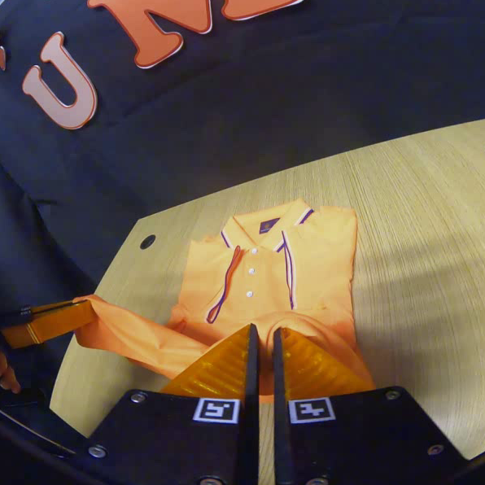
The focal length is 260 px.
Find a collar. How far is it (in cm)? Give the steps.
Pixel: (278, 217)
Edges: (223, 240), (306, 219)
Apparent size = sqrt((306 - 223)^2 + (240 - 219)^2) = 86 px
Physical size: about 16.0 cm
Depth = focal length * physical size / apparent size = 260 * 16.0 / 86 = 48.4 cm
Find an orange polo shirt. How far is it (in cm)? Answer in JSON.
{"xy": [268, 276], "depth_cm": 37.4}
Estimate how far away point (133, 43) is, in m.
0.36
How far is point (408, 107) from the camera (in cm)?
42.3
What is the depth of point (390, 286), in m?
0.27
